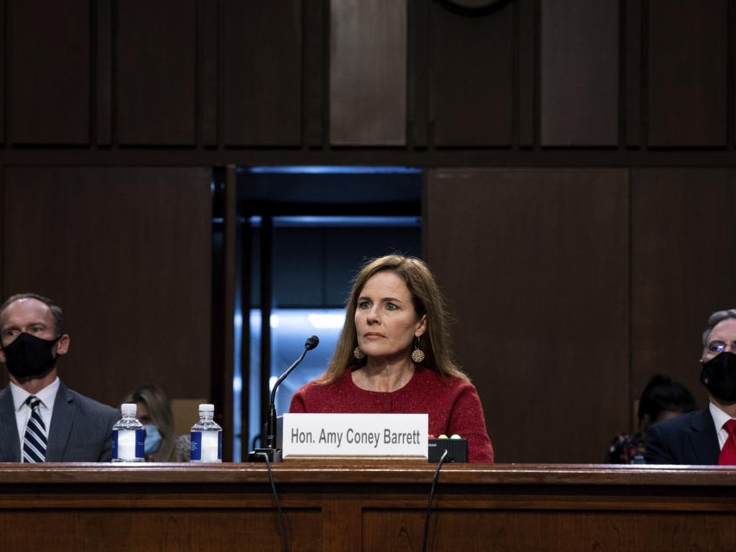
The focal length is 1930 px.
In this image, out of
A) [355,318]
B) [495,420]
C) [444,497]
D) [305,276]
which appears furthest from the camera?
[305,276]

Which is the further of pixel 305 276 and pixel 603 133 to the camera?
pixel 305 276

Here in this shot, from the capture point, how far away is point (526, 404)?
11.1 metres

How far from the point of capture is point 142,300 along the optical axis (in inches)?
443

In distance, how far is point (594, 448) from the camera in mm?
10989

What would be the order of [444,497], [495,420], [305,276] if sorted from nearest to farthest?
1. [444,497]
2. [495,420]
3. [305,276]

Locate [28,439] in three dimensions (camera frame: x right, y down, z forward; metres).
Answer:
(-1.23, 0.59, 7.00)

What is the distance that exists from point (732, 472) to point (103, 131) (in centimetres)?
761

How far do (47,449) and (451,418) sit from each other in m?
1.84

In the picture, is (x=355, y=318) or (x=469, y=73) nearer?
(x=355, y=318)

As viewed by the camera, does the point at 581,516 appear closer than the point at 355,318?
Yes

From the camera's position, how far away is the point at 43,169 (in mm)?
11306

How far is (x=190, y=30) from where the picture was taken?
1127 cm

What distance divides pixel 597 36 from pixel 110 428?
511 cm

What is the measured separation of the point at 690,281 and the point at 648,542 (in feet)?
23.5

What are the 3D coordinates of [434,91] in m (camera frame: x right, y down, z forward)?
(0.39, -1.08, 11.27)

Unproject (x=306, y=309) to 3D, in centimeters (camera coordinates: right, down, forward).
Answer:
(-47, 26, 1492)

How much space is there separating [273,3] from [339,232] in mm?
4020

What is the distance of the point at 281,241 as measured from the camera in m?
15.0

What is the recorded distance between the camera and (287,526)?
4218 millimetres

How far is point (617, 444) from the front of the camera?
1024 centimetres

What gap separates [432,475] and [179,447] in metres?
5.63

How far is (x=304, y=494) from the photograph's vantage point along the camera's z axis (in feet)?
13.8
